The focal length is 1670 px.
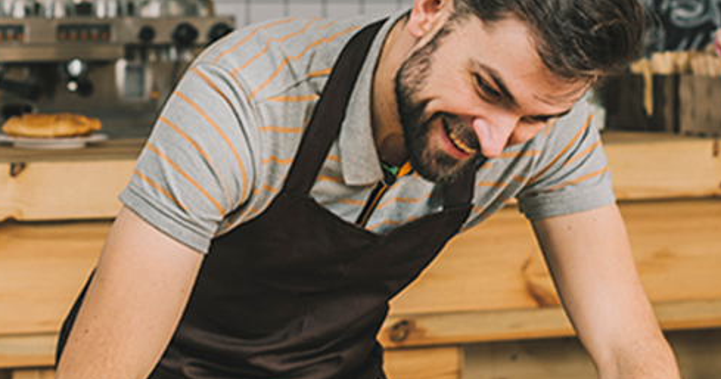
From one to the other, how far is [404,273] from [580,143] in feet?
0.78

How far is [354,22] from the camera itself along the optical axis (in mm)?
1806

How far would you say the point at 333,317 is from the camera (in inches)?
73.8

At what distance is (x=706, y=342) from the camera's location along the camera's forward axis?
3.23m

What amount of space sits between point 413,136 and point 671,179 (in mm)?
1354

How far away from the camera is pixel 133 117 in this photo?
468cm

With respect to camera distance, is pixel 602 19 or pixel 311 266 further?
pixel 311 266

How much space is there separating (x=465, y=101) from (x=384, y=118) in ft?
0.51

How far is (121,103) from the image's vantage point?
4667mm

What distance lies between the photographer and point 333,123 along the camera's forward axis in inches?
66.0

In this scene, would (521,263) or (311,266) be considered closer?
(311,266)

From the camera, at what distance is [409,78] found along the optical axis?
162cm

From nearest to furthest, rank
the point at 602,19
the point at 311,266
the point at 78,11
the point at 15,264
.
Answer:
the point at 602,19 < the point at 311,266 < the point at 15,264 < the point at 78,11

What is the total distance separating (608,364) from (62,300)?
101cm

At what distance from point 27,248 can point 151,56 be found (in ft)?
7.28

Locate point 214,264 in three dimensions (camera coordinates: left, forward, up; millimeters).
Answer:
(157, 1800, -81)

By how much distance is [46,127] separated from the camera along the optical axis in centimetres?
280

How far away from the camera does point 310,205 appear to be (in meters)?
1.73

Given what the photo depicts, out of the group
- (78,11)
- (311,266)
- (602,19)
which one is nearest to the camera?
(602,19)

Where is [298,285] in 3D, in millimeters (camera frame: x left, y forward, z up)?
(67, 1823, -104)

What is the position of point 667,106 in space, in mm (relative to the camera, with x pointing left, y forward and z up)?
(-551, 3106, 147)

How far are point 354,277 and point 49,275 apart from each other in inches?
32.3
